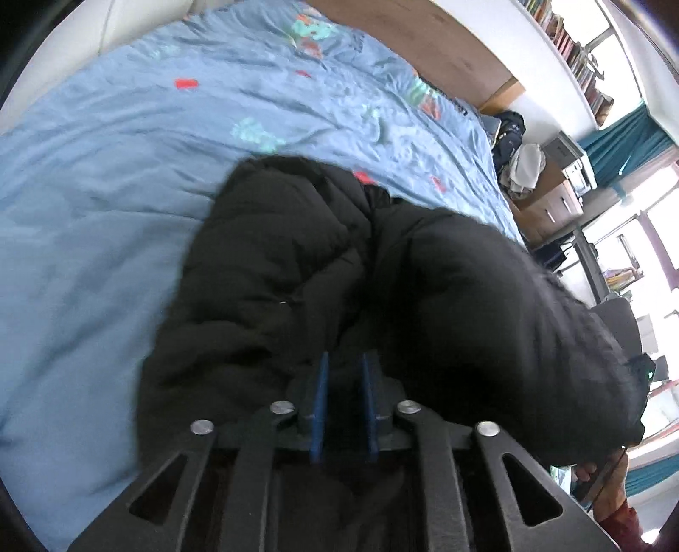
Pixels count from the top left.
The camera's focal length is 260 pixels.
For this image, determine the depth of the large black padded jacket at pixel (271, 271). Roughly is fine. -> Approx. 14 cm.
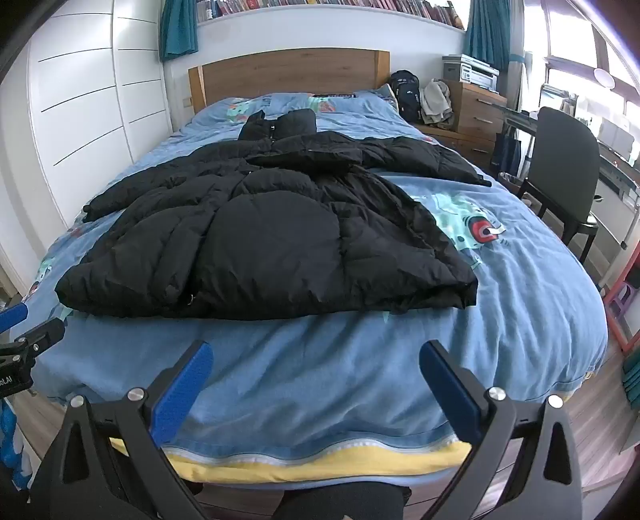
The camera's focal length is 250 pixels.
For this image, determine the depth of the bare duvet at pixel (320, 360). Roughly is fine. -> Approx. 21 cm.
